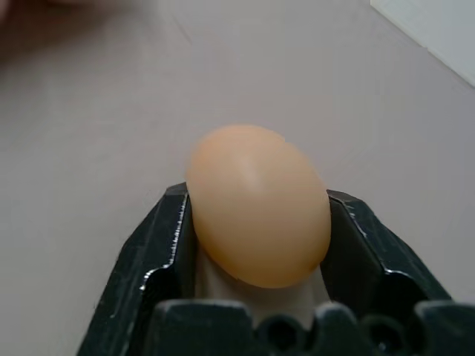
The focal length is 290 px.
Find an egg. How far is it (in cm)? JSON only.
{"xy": [260, 196], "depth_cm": 7.4}
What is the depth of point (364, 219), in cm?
7.2
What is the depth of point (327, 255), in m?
0.08
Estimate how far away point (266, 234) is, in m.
0.07
